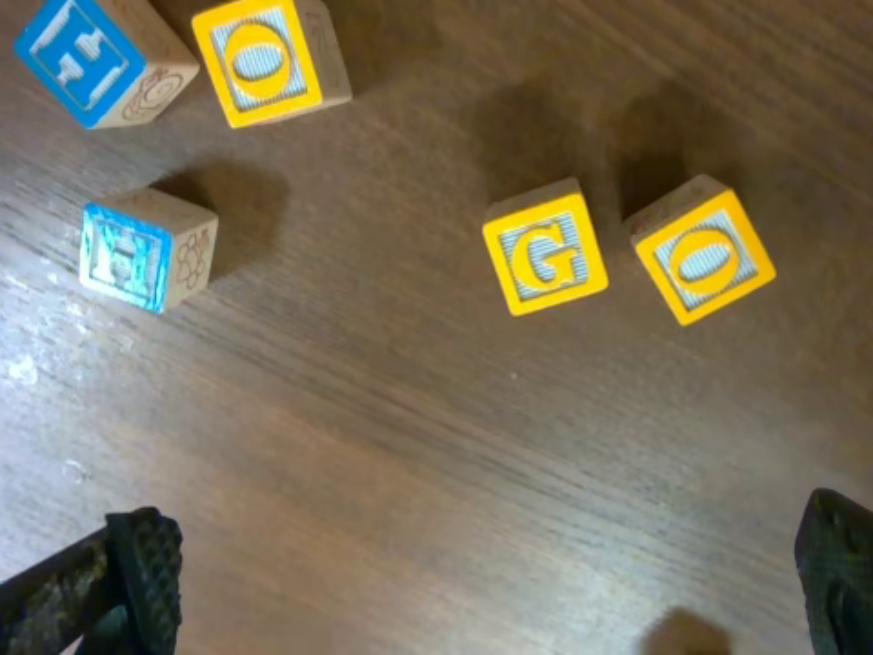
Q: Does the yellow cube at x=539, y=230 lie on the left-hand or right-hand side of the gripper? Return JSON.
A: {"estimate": "right"}
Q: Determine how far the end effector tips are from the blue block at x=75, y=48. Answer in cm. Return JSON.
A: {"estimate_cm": 17.4}
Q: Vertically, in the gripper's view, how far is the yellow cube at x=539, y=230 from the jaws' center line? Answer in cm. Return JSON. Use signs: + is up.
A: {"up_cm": 2.2}
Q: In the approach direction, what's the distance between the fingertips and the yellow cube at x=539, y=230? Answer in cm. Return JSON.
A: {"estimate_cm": 9.5}
